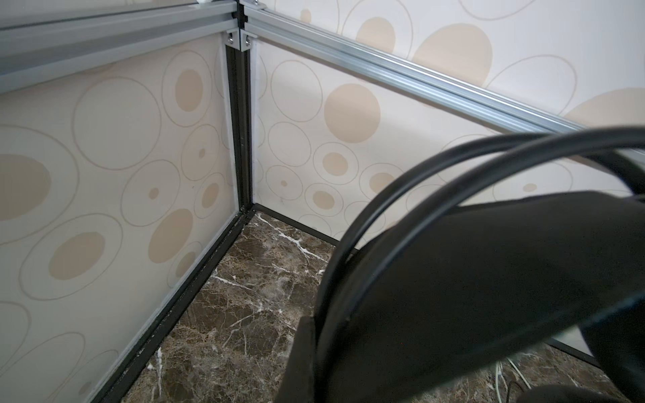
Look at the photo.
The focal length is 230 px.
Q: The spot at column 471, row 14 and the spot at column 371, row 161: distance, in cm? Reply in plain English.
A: ~24.5cm
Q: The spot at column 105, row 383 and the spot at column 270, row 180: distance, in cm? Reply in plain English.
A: ~46.7cm
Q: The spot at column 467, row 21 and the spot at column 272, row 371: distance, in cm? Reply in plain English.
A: ~59.1cm
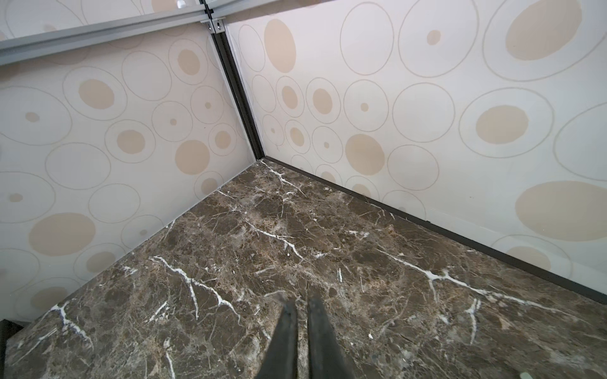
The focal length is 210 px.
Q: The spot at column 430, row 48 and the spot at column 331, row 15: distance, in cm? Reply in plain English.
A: ~18.4cm
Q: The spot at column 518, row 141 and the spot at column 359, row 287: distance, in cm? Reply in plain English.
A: ~32.5cm
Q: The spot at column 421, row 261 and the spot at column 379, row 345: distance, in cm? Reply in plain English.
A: ~16.5cm
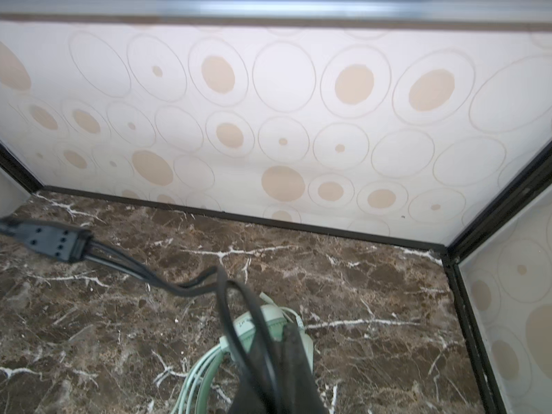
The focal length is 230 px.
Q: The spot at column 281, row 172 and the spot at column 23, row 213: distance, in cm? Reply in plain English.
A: ~70.9cm
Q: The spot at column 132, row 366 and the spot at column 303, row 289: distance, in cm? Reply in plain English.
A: ~33.4cm
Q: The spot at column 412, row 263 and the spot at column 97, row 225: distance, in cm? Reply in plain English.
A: ~77.1cm
